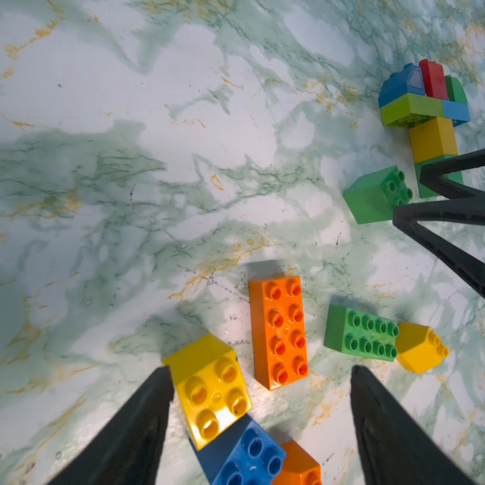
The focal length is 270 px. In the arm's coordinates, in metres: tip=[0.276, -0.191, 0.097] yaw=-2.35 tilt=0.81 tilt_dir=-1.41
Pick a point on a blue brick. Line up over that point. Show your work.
Blue brick: pixel (246, 458)
Where the gripper would land: (183, 336)
Error right in the image: about 0.022 m
Error up in the image: about -0.052 m
Image right, in the arm's axes = (cos(yaw), sin(yaw)) = (cos(-2.35), sin(-2.35)) = (-0.703, -0.711)
Image up, in the arm's axes = (-sin(yaw), cos(yaw)) = (0.711, -0.703)
Move = error right * image right + error up * image up = 0.022 * (-0.703, -0.711) + (-0.052) * (0.711, -0.703) = (-0.052, 0.021) m
Goal = tip + move = (0.276, -0.191) + (-0.052, 0.021) = (0.224, -0.170) m
Distance to move = sqrt((-0.052)^2 + 0.021^2) = 0.056 m
Already lined up (within 0.02 m)? 0.056 >= 0.02, so no
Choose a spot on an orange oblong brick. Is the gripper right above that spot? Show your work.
Orange oblong brick: pixel (278, 331)
Where the gripper would land: (183, 336)
Error right in the image: about 0.057 m
Error up in the image: about 0.000 m
Image right, in the arm's axes = (cos(yaw), sin(yaw)) = (cos(-2.35), sin(-2.35)) = (-0.703, -0.711)
Image up, in the arm's axes = (-sin(yaw), cos(yaw)) = (0.711, -0.703)
Move = error right * image right + error up * image up = 0.057 * (-0.703, -0.711) + 0.000 * (0.711, -0.703) = (-0.040, -0.041) m
Goal = tip + move = (0.276, -0.191) + (-0.040, -0.041) = (0.236, -0.232) m
Distance to move = sqrt((-0.040)^2 + (-0.041)^2) = 0.057 m
Lined up (within 0.02 m)? 0.057 >= 0.02, so no
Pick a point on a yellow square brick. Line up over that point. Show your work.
Yellow square brick: pixel (212, 391)
Where the gripper would land: (183, 336)
Error right in the image: about 0.003 m
Error up in the image: about -0.018 m
Image right, in the arm's axes = (cos(yaw), sin(yaw)) = (cos(-2.35), sin(-2.35)) = (-0.703, -0.711)
Image up, in the arm's axes = (-sin(yaw), cos(yaw)) = (0.711, -0.703)
Move = error right * image right + error up * image up = 0.003 * (-0.703, -0.711) + (-0.018) * (0.711, -0.703) = (-0.015, 0.011) m
Goal = tip + move = (0.276, -0.191) + (-0.015, 0.011) = (0.261, -0.180) m
Distance to move = sqrt((-0.015)^2 + 0.011^2) = 0.019 m
Already lined up (within 0.02 m)? 0.019 < 0.02, so yes
